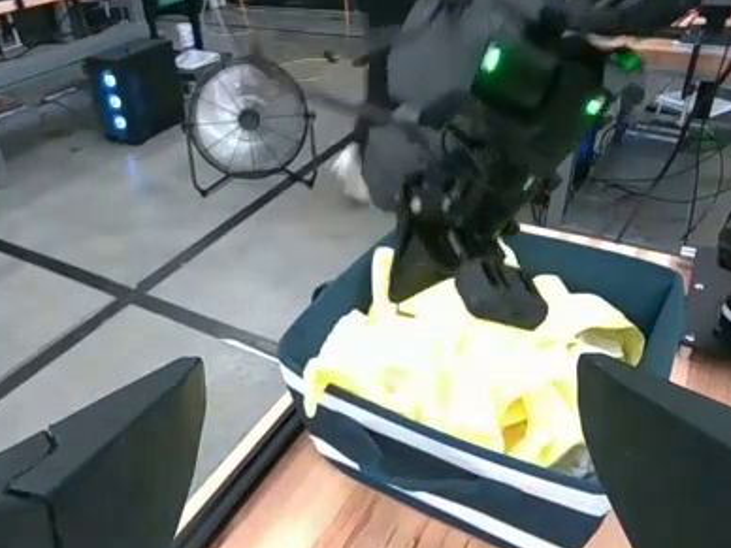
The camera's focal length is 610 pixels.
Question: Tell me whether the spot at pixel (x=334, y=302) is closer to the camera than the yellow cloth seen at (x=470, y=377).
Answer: no

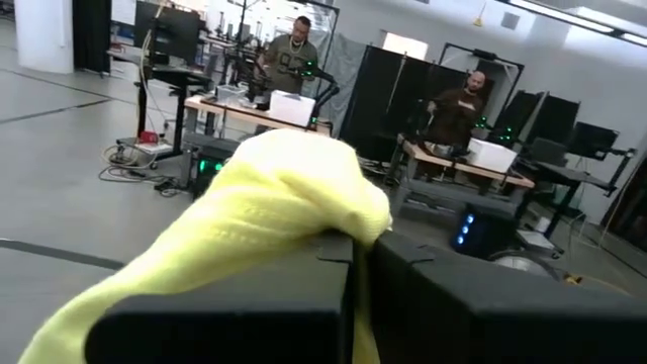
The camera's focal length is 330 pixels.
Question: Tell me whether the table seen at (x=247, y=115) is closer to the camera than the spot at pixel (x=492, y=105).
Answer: yes

